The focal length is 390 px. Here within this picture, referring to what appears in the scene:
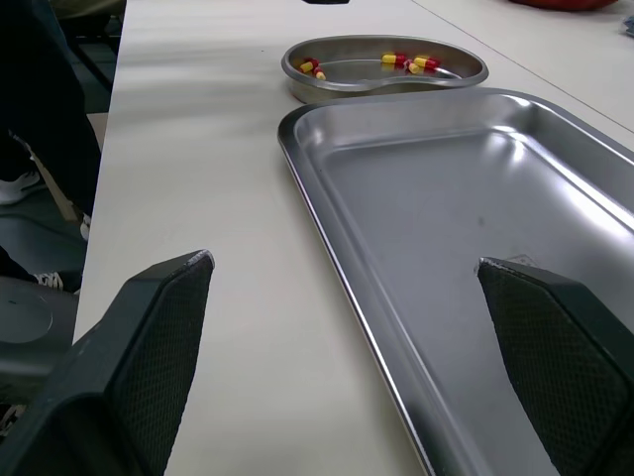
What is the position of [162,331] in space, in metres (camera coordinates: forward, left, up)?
(0.068, 0.027, -0.016)

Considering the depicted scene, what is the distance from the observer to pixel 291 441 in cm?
13.0

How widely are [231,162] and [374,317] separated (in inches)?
6.04

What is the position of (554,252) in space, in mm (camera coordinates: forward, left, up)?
(204, -128, -7)

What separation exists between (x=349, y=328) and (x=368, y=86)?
0.652 feet

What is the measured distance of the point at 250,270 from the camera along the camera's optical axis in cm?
18.5

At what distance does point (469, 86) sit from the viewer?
310 millimetres

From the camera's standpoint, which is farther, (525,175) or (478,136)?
(478,136)

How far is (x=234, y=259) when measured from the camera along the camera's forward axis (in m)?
0.190

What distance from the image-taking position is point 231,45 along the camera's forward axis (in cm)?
39.7

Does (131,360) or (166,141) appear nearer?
(131,360)

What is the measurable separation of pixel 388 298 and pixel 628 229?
0.159m

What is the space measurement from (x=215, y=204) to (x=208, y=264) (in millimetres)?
129

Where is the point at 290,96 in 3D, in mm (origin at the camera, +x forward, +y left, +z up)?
(320, 20, 119)

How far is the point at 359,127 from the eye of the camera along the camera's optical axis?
0.268 meters

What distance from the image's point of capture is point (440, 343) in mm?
159

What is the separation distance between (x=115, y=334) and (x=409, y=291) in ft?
0.459

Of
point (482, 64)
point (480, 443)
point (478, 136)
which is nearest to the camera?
point (480, 443)

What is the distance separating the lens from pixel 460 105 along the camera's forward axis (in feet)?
0.935

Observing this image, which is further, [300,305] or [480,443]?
[300,305]

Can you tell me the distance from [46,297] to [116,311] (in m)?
0.318

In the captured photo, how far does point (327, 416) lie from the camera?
13.8 cm

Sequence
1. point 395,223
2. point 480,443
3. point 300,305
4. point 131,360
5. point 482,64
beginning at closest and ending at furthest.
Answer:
point 131,360 < point 480,443 < point 300,305 < point 395,223 < point 482,64
